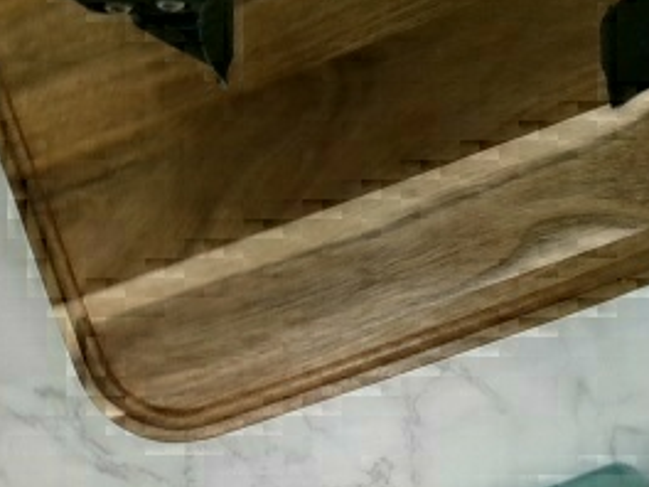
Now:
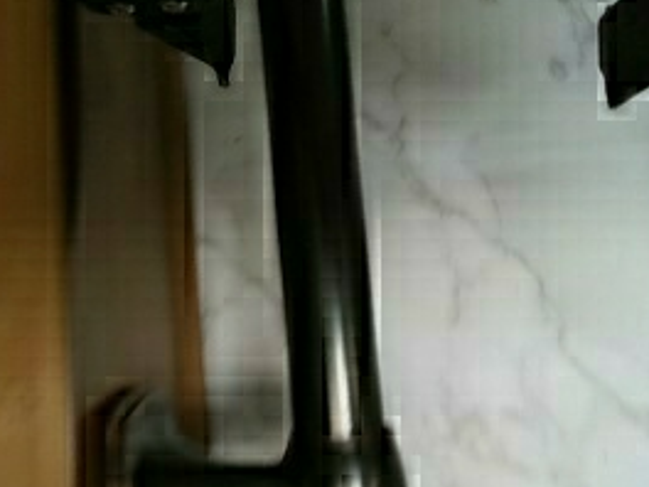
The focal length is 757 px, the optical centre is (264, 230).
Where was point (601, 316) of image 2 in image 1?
out of view
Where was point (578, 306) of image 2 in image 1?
out of view
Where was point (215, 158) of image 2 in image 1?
out of view
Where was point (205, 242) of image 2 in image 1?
out of view
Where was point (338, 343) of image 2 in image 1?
out of view
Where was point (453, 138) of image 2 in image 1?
out of view
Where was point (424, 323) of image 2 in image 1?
out of view
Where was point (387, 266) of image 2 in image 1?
out of view
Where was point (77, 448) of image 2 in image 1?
out of view
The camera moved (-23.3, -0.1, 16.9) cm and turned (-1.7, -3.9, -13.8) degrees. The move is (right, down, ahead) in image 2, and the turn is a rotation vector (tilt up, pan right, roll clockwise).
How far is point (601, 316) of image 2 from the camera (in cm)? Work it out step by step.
In image 1: out of view, so can't triangulate
Estimated depth ≈ 24.3 cm
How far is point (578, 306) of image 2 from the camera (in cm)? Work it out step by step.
In image 1: out of view, so can't triangulate
Estimated depth ≈ 24.4 cm
